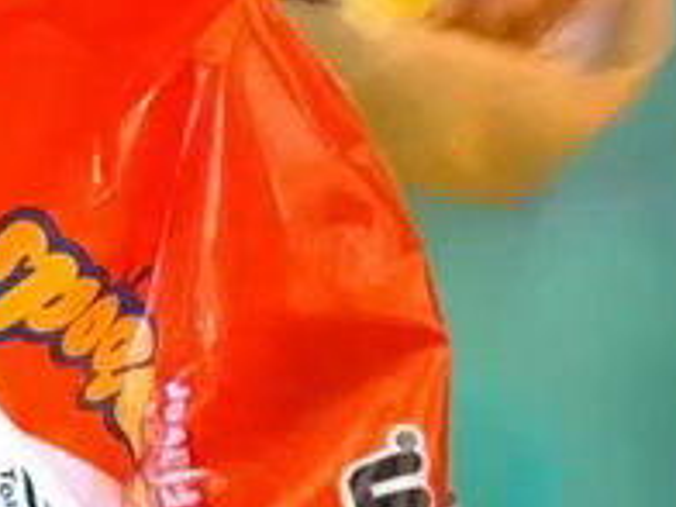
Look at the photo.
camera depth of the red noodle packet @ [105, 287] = 3.9 inches.
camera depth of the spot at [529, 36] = 11.8 inches.
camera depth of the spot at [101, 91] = 3.8 inches.
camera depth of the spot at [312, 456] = 3.2 inches.
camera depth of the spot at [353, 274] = 3.3 inches.
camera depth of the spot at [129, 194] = 3.8 inches.
